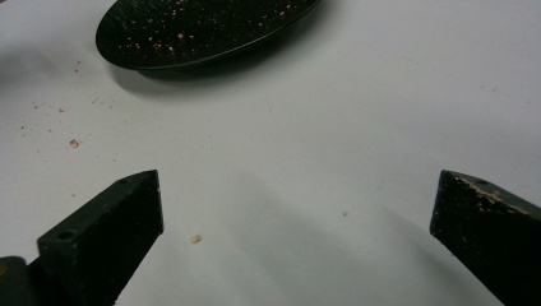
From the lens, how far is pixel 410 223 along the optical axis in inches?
4.42

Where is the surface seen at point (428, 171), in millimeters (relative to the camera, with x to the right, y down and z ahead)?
(71, 8, 124)

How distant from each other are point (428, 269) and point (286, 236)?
0.180 ft

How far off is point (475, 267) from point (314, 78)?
133 millimetres

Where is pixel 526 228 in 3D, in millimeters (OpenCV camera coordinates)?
(56, 17, 60)

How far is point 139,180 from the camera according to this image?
80 millimetres

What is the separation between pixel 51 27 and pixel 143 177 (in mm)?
376

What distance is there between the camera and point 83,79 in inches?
9.53

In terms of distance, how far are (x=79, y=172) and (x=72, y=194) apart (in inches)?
0.62

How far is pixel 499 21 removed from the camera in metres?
0.171

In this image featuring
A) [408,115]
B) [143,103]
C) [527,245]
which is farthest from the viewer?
[143,103]

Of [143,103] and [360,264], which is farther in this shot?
[143,103]

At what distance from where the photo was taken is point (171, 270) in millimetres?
122

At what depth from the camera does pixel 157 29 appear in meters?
0.242

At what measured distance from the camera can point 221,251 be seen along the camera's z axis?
4.83 inches

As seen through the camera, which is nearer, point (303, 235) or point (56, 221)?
point (303, 235)

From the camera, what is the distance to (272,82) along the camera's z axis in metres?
0.184

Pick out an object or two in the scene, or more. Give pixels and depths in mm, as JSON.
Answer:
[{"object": "plate", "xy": [192, 32], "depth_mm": 228}]
